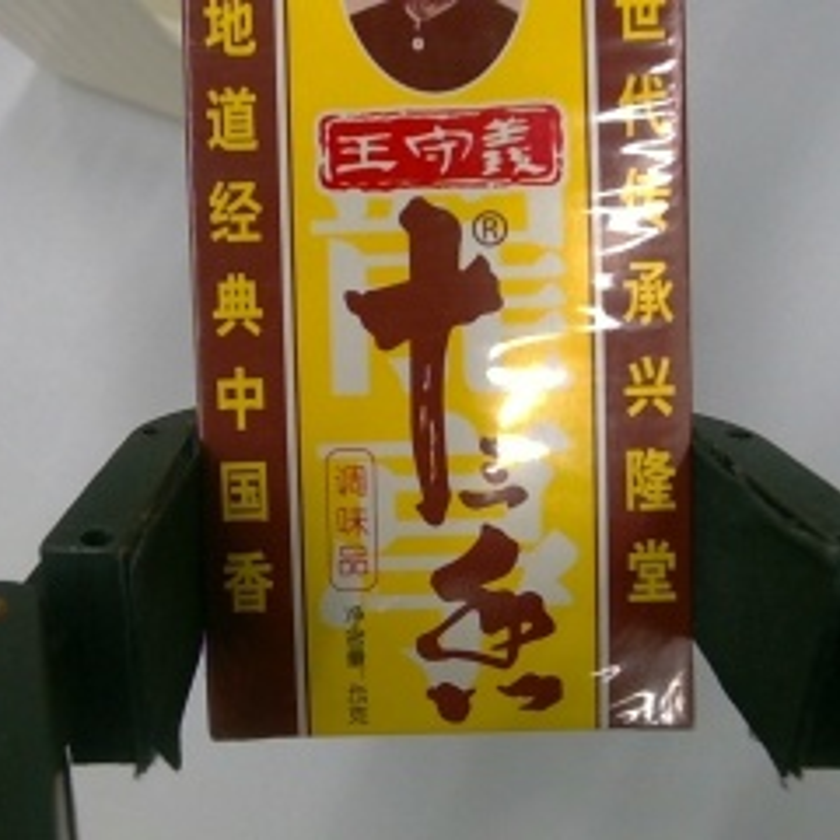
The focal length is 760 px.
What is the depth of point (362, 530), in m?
0.081
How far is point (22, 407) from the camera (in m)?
0.231
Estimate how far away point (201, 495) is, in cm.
8.2
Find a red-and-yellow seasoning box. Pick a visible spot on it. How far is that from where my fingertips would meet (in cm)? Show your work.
Where the fingertips would meet: pixel (423, 470), depth ≈ 11.4 cm
Red-and-yellow seasoning box: pixel (435, 145), depth ≈ 7.9 cm
Forward = object depth − fingertip depth = 7.9 − 11.4 = -3.5 cm
Right of the fingertips ≈ -0.2 cm
Down from the fingertips ≈ -3.6 cm
Straight-line distance = √(forward² + right² + down²) = √((-3.5)² + (-0.2)² + (-3.6)²) = 5.0 cm
